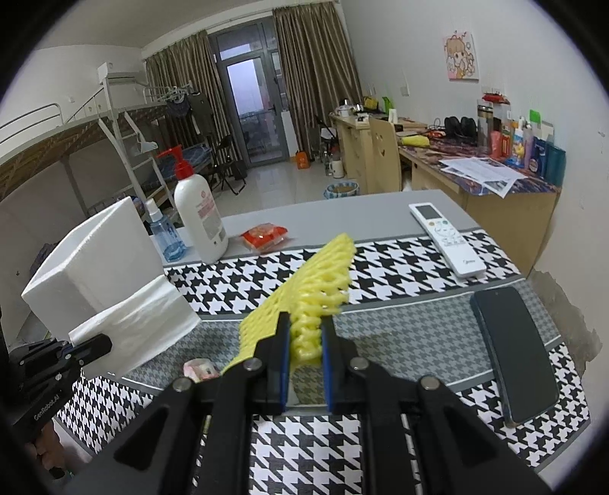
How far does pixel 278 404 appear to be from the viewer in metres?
0.063

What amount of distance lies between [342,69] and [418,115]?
81.13 inches

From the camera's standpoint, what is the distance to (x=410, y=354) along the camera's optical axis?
19.5 cm

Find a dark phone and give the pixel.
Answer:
(514, 350)

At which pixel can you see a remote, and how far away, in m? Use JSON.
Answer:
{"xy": [447, 237], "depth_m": 0.288}

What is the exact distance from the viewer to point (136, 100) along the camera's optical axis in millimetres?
2312

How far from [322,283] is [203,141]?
3895 millimetres

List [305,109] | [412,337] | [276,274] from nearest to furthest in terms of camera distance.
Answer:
[412,337] → [276,274] → [305,109]

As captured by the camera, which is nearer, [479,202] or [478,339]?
[478,339]

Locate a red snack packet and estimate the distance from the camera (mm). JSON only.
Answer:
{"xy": [264, 236], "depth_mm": 359}

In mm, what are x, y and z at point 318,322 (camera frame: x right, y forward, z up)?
(7, 111, -31)

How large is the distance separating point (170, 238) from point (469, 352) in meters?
0.485

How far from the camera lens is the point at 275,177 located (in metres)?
3.069

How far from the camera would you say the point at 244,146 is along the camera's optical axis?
349.5 cm

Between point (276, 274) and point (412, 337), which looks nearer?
point (412, 337)

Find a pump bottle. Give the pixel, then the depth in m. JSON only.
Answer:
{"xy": [200, 217], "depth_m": 0.326}

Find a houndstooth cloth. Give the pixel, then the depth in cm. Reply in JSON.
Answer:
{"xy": [400, 259], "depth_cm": 30.3}

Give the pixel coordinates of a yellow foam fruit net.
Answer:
[320,282]

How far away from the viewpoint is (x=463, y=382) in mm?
155

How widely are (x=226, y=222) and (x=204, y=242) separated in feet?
0.496

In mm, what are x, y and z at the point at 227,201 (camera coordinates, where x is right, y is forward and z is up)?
(-939, 2671, 704)

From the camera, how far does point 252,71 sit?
2.748m

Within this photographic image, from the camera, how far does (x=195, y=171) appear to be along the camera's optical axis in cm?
280.6
